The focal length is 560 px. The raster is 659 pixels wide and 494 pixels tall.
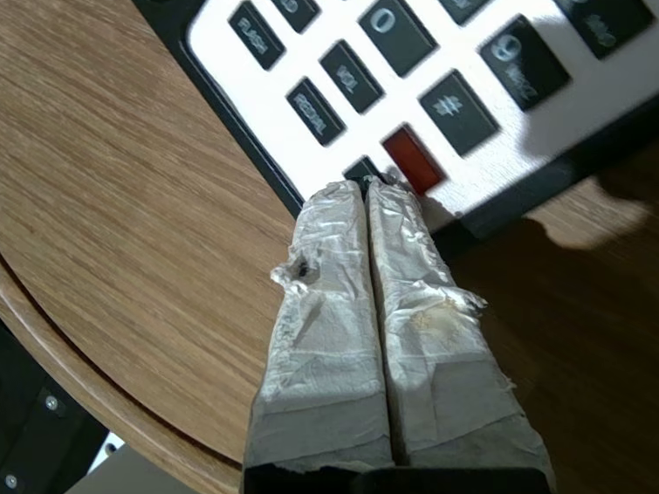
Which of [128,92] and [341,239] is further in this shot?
[128,92]

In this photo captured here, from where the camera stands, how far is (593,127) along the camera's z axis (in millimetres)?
99

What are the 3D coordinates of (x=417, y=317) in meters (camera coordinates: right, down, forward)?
(0.014, 0.011, 0.091)

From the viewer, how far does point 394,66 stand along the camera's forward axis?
0.109m

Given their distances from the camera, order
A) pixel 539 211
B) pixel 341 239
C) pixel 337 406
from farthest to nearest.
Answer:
pixel 539 211, pixel 341 239, pixel 337 406

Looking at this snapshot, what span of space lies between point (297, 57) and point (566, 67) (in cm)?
5.4

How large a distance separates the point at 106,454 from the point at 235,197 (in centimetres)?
34.9

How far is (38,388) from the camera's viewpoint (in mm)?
456

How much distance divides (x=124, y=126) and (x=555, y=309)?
0.145 metres

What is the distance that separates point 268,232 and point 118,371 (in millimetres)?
103

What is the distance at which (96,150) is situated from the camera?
7.70 inches

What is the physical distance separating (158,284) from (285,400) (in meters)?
0.137

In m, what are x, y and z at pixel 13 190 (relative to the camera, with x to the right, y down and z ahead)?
(-0.128, -0.023, 0.222)

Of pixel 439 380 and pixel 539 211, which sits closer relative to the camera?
pixel 439 380

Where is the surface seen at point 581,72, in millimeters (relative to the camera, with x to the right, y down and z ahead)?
(43, -30, 95)

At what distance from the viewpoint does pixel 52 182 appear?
0.690ft

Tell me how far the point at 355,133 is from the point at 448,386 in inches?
2.33

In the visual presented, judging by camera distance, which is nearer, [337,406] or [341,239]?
[337,406]

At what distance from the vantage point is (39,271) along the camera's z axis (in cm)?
23.1

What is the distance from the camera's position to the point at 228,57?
0.128 meters

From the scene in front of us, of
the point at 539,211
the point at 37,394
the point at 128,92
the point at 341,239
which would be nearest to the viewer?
the point at 341,239

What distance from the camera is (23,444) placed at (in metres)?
0.462

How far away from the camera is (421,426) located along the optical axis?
0.255 feet
